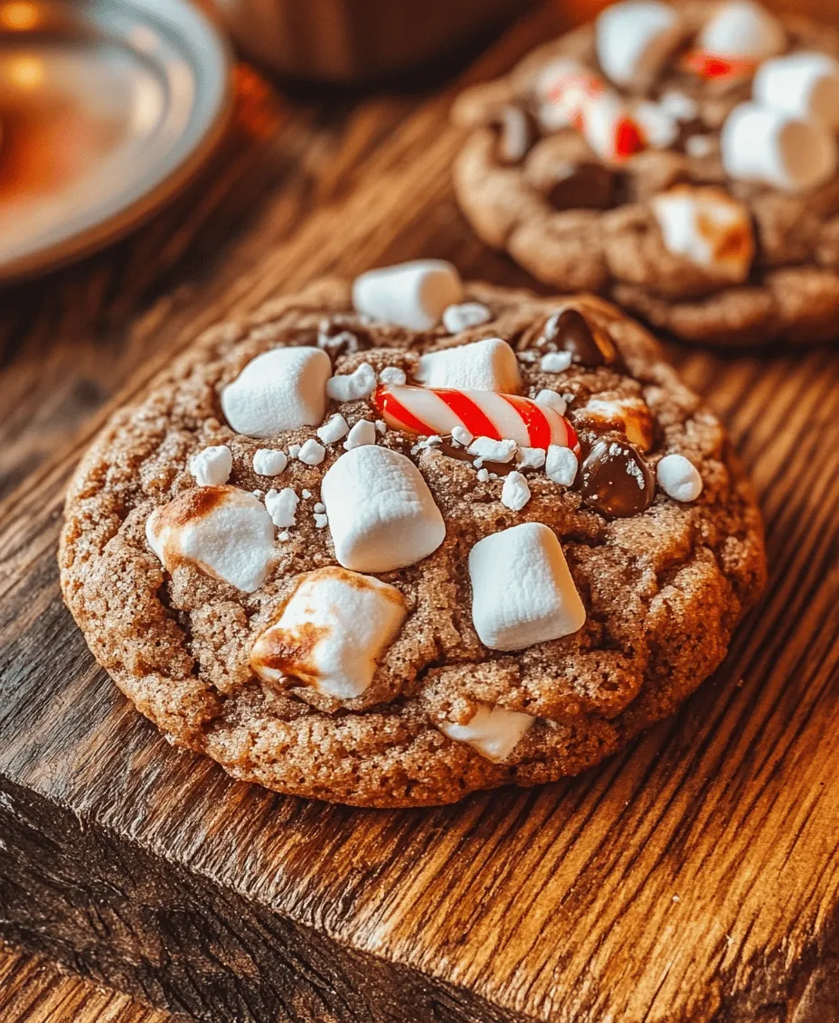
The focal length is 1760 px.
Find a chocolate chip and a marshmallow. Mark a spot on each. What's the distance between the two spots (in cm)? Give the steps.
Chocolate chip: at (615, 480), depth ≈ 21.7 cm
Marshmallow: at (331, 633), depth ≈ 20.4 cm
Difference across the image ≈ 3.9 cm
Depth difference = 21.7 − 20.4 = 1.3 cm
Straight-line distance = √(difference across the image² + depth difference²) = √(3.9² + 1.3²) = 4.1 cm
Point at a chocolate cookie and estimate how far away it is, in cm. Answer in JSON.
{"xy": [413, 542], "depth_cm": 21.0}
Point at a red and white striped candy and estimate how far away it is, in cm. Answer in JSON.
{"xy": [473, 415], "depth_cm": 22.0}
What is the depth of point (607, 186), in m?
0.28
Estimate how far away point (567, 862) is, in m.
0.21
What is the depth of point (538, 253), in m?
0.28
